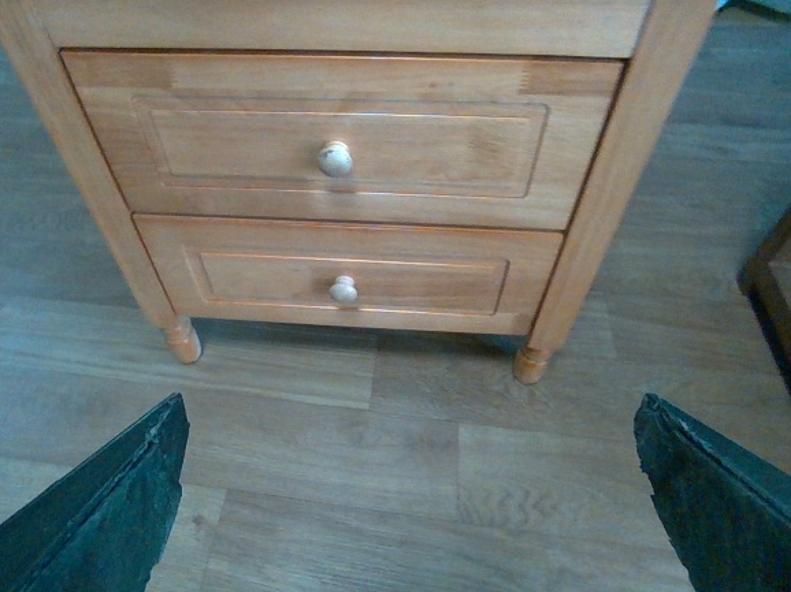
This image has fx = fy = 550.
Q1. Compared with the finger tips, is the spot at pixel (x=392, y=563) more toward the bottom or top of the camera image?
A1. bottom

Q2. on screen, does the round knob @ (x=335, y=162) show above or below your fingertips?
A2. above

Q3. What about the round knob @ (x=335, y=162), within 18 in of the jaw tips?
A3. yes

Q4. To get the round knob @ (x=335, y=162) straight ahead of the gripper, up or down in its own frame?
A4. down

